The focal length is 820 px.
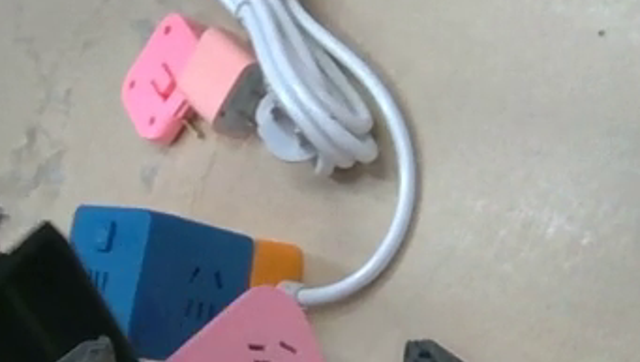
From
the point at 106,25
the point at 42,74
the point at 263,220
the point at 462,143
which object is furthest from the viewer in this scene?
the point at 42,74

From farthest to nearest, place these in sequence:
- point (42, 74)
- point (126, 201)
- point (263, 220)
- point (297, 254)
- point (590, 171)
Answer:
point (42, 74)
point (126, 201)
point (263, 220)
point (297, 254)
point (590, 171)

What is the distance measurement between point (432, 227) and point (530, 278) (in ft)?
0.160

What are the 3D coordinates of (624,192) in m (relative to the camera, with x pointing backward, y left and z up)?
(-0.291, -0.106, -0.004)

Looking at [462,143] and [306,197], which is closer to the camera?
[462,143]

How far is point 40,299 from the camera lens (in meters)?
0.203

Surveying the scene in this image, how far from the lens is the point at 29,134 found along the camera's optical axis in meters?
0.589

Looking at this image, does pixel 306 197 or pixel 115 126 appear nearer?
pixel 306 197

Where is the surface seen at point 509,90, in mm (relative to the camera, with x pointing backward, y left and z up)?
(-330, -75, 36)

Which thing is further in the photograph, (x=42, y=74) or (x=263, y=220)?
(x=42, y=74)

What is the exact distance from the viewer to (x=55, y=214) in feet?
1.776

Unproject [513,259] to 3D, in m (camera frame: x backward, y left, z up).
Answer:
(-0.313, -0.073, -0.030)

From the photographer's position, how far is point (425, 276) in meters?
0.338

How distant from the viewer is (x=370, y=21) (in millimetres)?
386

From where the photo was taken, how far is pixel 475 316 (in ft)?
1.045

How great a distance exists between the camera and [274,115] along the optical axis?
36.1cm

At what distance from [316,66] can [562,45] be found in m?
0.105

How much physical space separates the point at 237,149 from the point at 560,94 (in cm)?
17.9

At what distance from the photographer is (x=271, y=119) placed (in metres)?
0.361

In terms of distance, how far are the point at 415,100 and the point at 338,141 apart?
0.042 meters

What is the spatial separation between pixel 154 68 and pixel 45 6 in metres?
0.194

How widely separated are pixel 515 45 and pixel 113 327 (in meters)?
0.199

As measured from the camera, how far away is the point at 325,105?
0.344 metres
